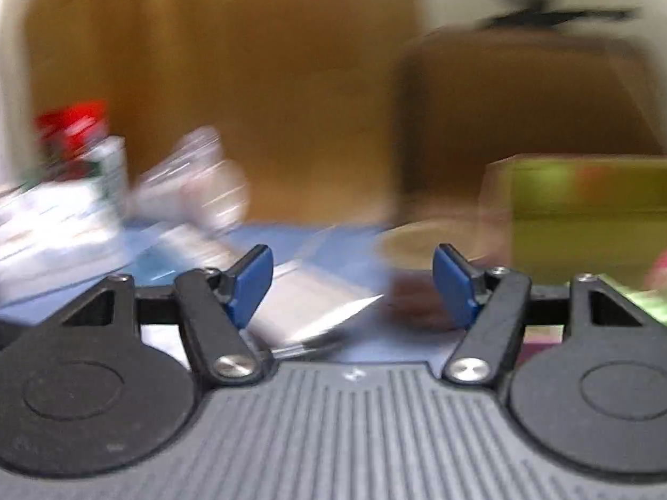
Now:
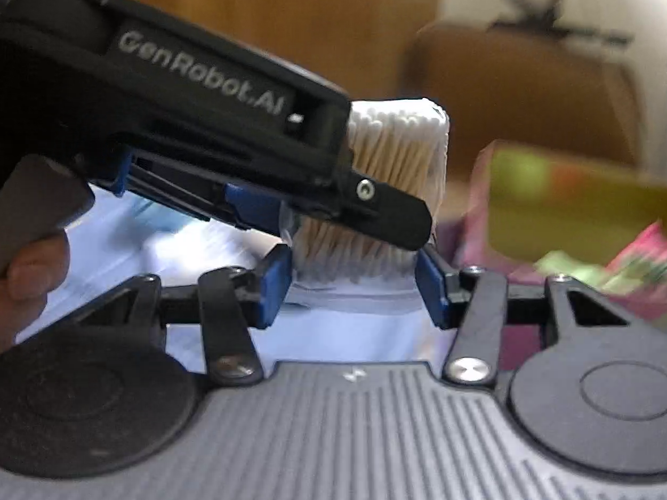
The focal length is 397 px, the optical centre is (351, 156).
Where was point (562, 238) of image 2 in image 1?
[597, 244]
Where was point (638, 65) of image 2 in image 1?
[646, 38]
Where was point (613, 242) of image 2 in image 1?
[652, 243]
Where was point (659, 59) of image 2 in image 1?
[664, 26]
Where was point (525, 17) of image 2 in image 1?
[515, 8]
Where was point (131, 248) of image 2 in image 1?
hidden
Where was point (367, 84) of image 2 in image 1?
[360, 112]
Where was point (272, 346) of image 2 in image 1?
hidden
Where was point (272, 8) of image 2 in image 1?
[248, 48]
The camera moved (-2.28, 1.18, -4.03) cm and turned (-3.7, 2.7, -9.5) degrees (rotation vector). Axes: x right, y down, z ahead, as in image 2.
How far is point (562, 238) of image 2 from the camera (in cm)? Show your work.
Same point in image 1: (597, 244)
Lens distortion: too large to triangulate
Depth by eye: about 37.4 cm
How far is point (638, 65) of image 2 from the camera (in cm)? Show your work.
Same point in image 1: (646, 38)
Lens distortion: too large to triangulate
Depth by eye: about 48.0 cm
